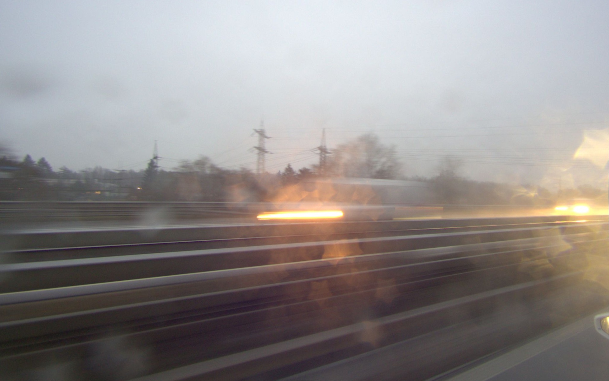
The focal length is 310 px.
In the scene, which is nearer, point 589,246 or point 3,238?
point 3,238

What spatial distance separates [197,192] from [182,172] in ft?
146

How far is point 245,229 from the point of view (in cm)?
406

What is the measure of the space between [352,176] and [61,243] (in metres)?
44.6

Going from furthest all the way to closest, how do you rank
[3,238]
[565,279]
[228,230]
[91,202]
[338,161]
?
[338,161] → [91,202] → [565,279] → [228,230] → [3,238]

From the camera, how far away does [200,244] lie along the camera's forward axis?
4134mm

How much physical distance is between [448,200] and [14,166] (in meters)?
31.7

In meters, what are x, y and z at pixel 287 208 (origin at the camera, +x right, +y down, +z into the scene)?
(-1.39, 1.11, 22.50)

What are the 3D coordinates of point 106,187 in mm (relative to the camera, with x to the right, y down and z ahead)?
(-38615, -950, 60096)

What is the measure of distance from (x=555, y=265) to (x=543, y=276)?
2.89 ft

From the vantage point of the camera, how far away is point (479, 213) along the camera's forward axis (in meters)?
6.77

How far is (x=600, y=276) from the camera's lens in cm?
613

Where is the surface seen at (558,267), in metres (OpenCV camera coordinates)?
(4.90, 1.39, 6.07)

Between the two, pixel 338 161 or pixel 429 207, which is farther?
pixel 338 161

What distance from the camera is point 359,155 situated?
47.2 m

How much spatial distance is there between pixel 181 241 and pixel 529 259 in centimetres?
514

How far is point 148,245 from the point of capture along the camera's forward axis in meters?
3.83

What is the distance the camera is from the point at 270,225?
4217mm

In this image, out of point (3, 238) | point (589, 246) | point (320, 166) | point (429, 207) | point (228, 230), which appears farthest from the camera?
point (320, 166)

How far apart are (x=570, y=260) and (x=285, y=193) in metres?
17.6

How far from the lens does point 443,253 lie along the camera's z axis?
6.53 meters

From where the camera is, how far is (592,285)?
5444 millimetres
